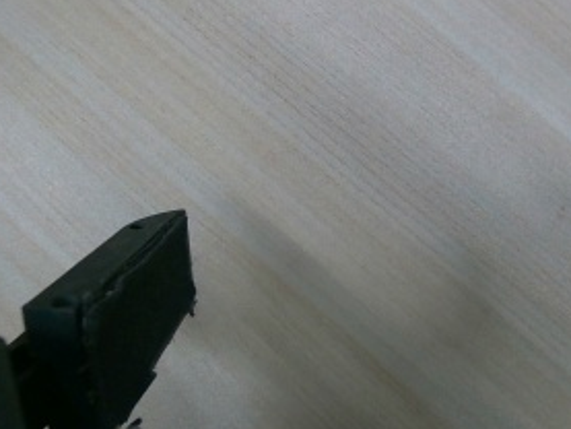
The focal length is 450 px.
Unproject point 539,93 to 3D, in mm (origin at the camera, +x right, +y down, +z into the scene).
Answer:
(72, -34, 118)

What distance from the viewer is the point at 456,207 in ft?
0.39

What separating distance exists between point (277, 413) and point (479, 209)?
7.6cm

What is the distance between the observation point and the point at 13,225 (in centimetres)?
12.9

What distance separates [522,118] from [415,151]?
0.03 m

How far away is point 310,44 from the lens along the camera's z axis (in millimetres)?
126

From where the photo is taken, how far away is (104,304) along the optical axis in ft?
0.22

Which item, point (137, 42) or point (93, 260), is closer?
point (93, 260)

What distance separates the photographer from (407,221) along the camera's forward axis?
0.390 ft

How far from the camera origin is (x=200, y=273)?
123mm

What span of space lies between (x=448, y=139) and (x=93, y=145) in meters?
0.10

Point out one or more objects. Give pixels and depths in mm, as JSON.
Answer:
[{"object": "desk", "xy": [341, 110], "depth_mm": 123}]

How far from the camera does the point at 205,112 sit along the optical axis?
12.7cm

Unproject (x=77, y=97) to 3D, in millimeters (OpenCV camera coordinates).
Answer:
(-57, -32, 130)

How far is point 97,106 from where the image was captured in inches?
5.10

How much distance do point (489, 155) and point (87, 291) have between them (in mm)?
103

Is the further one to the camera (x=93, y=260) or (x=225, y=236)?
(x=225, y=236)
